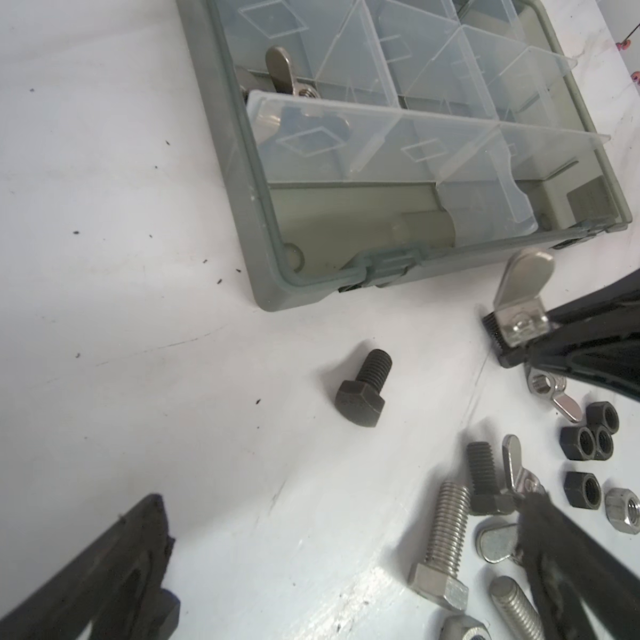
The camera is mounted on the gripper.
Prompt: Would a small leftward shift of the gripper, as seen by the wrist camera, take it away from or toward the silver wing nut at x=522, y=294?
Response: Away from.

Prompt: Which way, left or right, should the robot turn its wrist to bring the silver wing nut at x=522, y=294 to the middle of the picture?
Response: Right.

